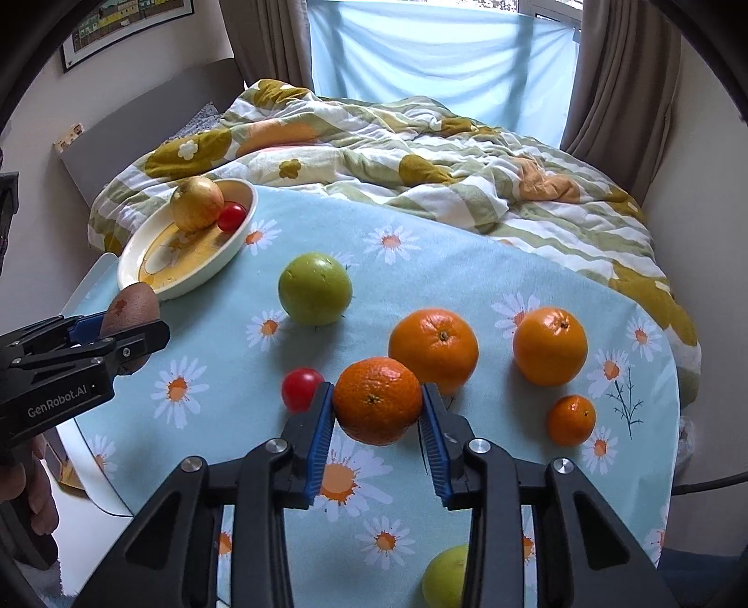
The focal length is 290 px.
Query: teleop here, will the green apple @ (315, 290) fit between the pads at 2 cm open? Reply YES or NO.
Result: NO.
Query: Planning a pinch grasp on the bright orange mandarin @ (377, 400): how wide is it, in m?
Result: 0.034 m.
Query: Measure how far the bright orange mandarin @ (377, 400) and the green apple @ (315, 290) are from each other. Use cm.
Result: 11.2 cm.
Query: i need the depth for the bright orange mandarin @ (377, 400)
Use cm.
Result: 10.0 cm.
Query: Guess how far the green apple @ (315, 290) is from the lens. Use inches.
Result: 7.6 in.
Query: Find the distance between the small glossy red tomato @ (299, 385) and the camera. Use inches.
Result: 6.9 in.
